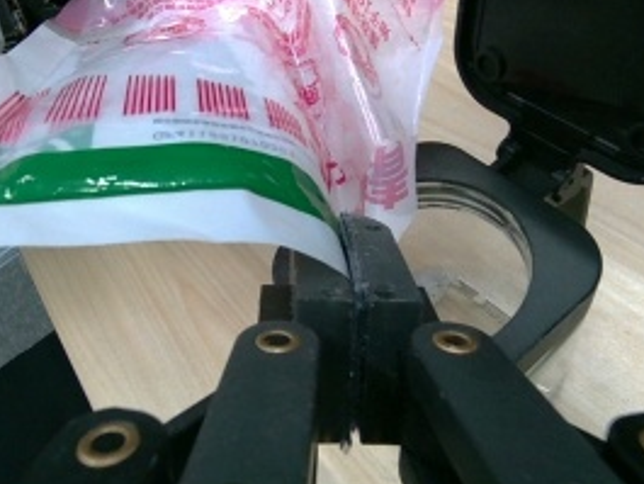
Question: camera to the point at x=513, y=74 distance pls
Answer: 15.1 cm

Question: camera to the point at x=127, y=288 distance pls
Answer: 27.9 cm

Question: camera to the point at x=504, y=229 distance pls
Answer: 15.8 cm

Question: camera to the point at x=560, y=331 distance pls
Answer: 13.6 cm

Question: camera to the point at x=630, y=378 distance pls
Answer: 19.6 cm

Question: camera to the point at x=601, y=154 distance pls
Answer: 14.1 cm

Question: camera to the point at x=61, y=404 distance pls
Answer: 31.0 cm

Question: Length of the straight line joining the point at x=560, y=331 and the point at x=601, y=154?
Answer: 4.7 cm

